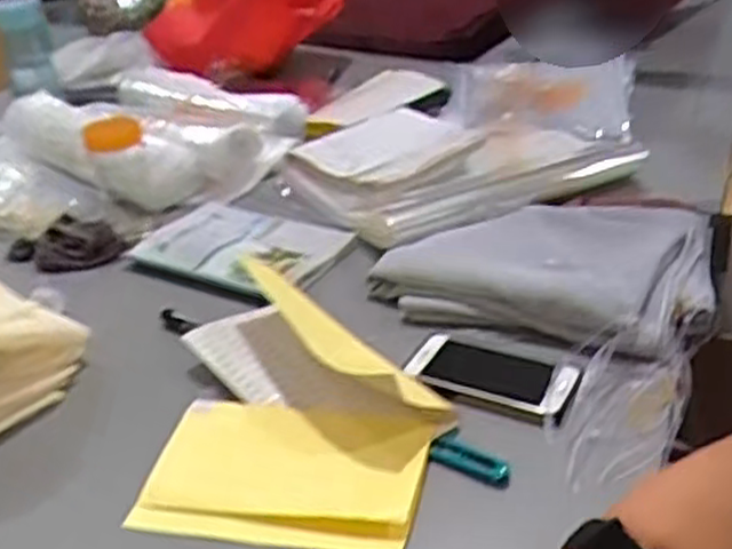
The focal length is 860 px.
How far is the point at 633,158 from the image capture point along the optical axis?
97.6cm

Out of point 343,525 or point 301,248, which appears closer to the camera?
point 343,525

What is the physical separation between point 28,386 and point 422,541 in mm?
337

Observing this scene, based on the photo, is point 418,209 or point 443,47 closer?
point 418,209

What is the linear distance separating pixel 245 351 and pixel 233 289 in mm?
111

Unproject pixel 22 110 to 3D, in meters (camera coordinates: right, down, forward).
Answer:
(-0.420, -0.201, 1.067)

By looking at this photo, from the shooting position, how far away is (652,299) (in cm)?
73.4

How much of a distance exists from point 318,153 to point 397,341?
329 mm

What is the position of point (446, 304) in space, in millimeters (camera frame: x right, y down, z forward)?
(72, 27, 762)

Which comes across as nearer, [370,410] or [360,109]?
[370,410]

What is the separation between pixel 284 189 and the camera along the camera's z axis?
3.184 ft

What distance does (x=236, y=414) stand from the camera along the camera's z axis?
0.663m

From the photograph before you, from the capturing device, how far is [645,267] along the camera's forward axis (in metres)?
0.761

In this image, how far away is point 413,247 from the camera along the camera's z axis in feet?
2.718

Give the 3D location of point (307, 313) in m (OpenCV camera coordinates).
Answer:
(-0.048, 0.032, 0.697)

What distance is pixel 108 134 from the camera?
34.69 inches

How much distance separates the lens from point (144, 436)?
71.6 cm

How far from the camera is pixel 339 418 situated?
660mm

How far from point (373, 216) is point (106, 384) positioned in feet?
0.995

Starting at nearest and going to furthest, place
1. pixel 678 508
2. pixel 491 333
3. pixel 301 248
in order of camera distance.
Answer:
pixel 678 508 < pixel 491 333 < pixel 301 248

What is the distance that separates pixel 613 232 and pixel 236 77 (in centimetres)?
57.5

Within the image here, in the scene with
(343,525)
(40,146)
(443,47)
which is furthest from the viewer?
(443,47)

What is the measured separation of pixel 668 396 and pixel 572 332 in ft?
0.305
